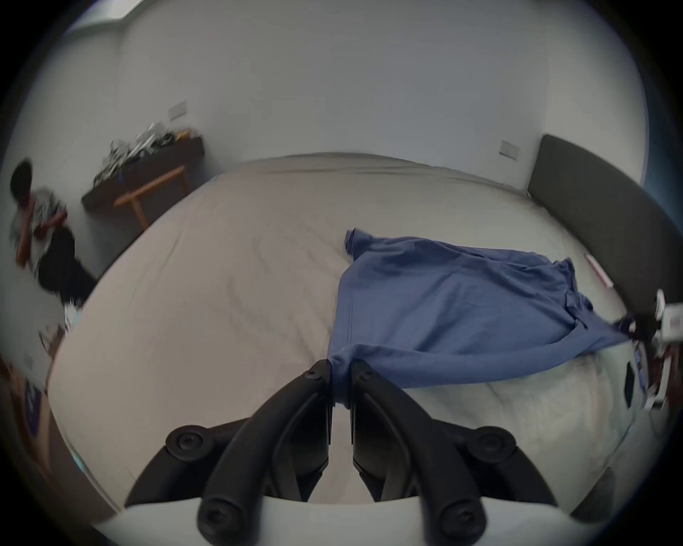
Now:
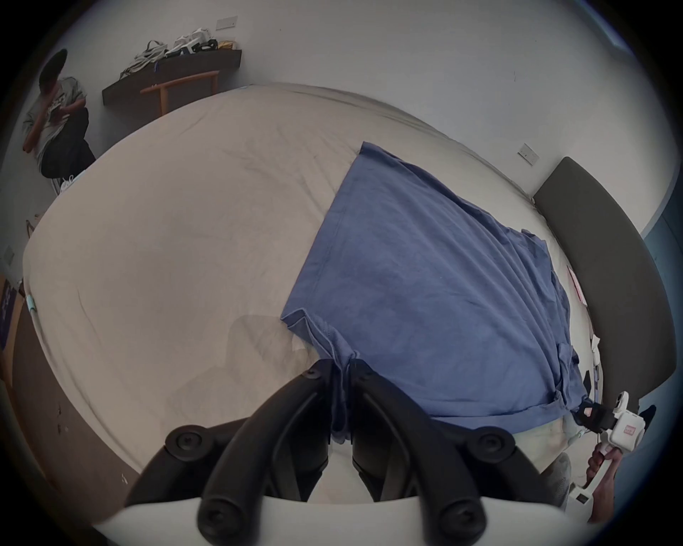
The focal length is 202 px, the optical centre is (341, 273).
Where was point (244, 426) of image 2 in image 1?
on the gripper
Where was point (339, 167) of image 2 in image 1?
[330, 292]
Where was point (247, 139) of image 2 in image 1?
[227, 276]
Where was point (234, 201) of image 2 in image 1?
[238, 383]
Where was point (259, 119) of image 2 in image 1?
[234, 235]
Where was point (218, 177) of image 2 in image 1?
[212, 347]
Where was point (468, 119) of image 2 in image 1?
[441, 139]
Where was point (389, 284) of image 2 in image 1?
hidden
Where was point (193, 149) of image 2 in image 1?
[177, 300]
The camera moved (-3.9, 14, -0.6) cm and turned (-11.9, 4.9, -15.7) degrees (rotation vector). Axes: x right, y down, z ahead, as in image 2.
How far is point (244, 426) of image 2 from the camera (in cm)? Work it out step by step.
In image 1: it moves with the camera, so can't triangulate
Depth ≈ 4.8 cm
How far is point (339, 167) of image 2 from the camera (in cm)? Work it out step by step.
In image 1: (330, 292)
Lens distortion: too large to triangulate
Depth ≈ 32.1 cm
